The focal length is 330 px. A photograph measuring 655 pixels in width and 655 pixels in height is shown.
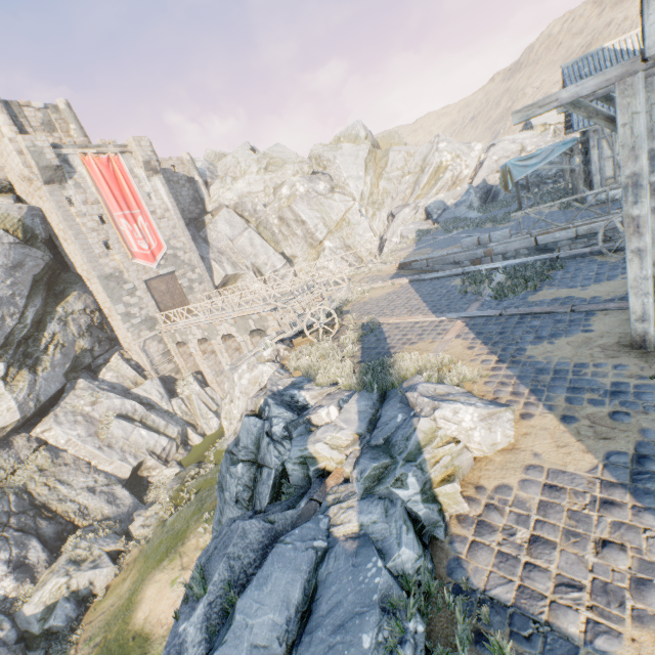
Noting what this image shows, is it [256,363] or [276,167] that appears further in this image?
[276,167]

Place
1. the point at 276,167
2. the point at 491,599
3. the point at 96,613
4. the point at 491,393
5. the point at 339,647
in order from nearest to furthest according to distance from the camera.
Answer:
the point at 339,647
the point at 491,599
the point at 491,393
the point at 96,613
the point at 276,167

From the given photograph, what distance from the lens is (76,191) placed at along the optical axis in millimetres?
23219

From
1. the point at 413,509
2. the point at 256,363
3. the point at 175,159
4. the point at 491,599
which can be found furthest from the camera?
the point at 175,159

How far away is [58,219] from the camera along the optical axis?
74.4 ft

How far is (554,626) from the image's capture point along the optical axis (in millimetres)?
2670

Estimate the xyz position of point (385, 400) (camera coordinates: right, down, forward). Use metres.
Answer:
(1.07, 1.35, 6.04)

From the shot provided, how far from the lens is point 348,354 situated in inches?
351

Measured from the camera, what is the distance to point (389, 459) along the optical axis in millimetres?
4242

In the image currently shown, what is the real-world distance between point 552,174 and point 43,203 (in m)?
37.5

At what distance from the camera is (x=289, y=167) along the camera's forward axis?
124 feet

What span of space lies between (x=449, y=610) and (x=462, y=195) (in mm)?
30720

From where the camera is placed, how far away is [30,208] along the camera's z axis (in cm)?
2252

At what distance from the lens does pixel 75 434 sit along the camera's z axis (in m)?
20.3

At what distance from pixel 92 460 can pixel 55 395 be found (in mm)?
5176

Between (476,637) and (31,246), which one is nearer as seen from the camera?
(476,637)

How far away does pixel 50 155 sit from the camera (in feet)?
71.6

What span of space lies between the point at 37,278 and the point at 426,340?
26.1 meters

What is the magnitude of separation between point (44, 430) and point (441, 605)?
82.5 ft

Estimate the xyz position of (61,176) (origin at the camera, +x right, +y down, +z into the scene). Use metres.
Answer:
(-18.21, -10.35, 22.45)

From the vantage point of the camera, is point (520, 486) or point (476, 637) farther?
point (520, 486)

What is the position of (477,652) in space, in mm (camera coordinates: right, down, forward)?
(1229, 2665, 2686)

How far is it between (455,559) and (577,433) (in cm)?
236
